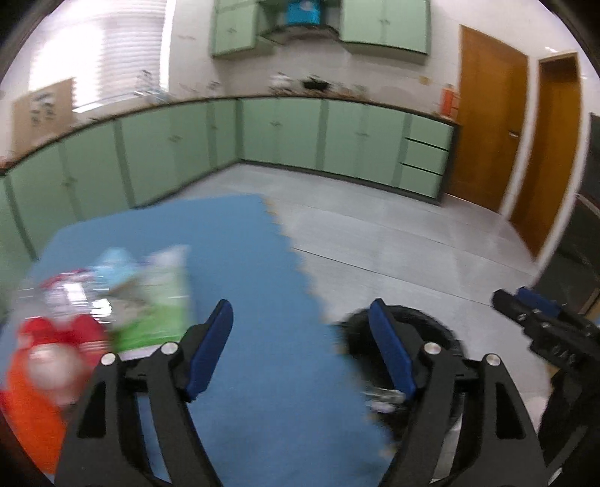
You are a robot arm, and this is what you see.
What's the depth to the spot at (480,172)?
1.9 m
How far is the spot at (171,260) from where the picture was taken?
0.2 m
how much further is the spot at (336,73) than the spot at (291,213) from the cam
0.5 m
